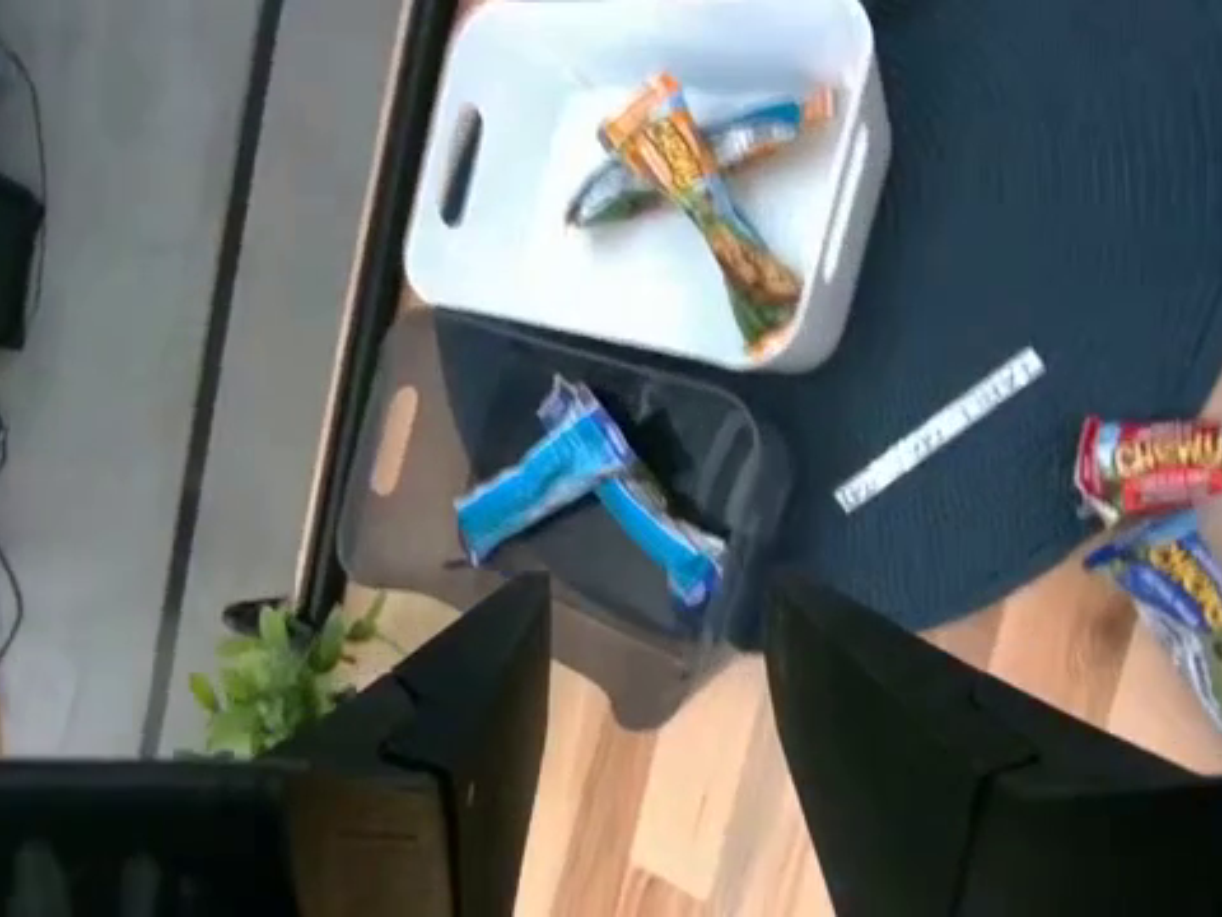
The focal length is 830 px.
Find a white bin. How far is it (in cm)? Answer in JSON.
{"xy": [548, 64], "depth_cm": 40.3}
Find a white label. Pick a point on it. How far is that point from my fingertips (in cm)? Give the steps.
Where the fingertips would meet: pixel (662, 611), depth ≈ 11.0 cm
White label: pixel (1014, 378), depth ≈ 32.8 cm
Forward = object depth - fingertip depth = 32.8 - 11.0 = 21.8 cm
Right of the fingertips ≈ 16.1 cm
Down from the fingertips ≈ -5.4 cm
Total distance = √(forward² + right² + down²) = √(21.8² + 16.1² + (-5.4)²) = 27.6 cm
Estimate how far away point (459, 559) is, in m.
0.452
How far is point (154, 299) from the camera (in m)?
2.115
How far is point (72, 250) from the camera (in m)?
2.323
